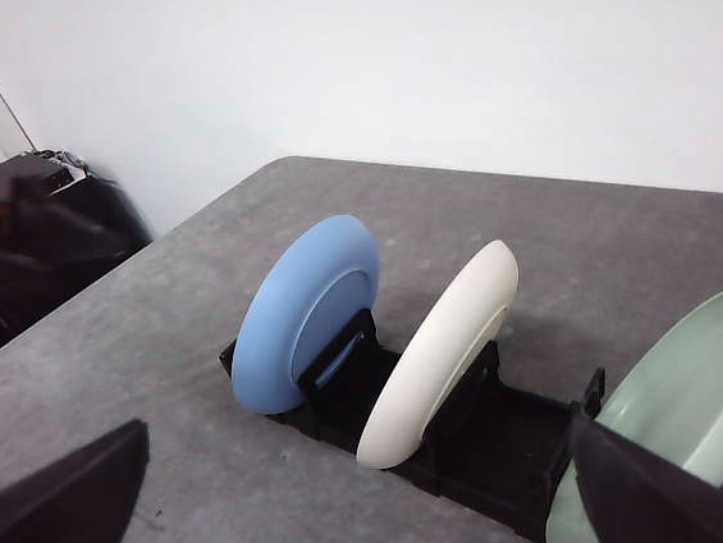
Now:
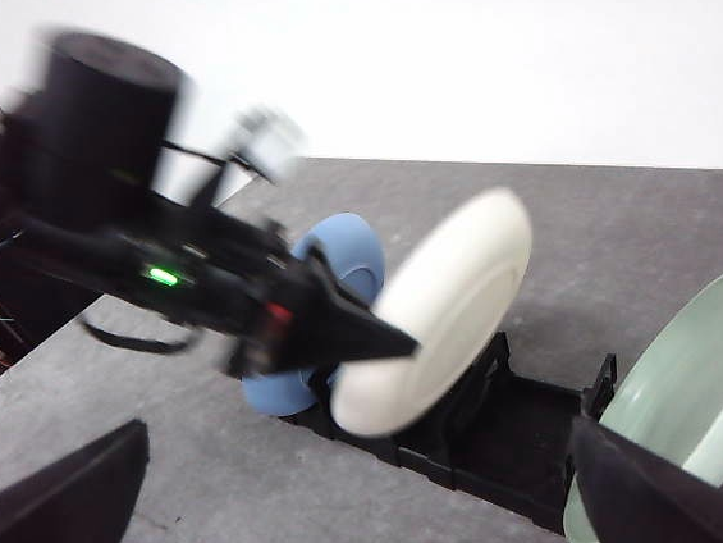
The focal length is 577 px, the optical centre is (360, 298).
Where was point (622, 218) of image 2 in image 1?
[616, 234]
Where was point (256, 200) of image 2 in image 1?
[252, 197]
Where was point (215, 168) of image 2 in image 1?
moved
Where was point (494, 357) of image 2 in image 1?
[484, 367]
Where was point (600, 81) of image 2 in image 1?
[601, 98]
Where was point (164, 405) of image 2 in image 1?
[150, 397]
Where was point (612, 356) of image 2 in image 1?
[601, 370]
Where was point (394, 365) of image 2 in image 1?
moved
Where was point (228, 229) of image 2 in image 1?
moved
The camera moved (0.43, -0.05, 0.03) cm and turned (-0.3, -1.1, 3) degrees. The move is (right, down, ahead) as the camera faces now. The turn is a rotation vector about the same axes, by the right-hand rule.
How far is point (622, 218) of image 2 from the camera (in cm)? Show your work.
Same point in image 1: (616, 234)
Lens distortion: small
With the camera's turn undone = (616, 234) rotated by (0.3, 1.1, -3) degrees = (626, 217)
Disparity in x = 626 - 622 = 4 px, too small to triangulate
Depth ≈ 66.0 cm
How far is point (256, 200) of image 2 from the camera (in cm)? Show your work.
Same point in image 1: (252, 197)
Lens distortion: small
With the camera's turn undone = (252, 197) rotated by (0.3, 1.1, -3) degrees = (258, 200)
Disparity in x = 258 - 256 = 2 px, too small to triangulate
Depth ≈ 104.0 cm
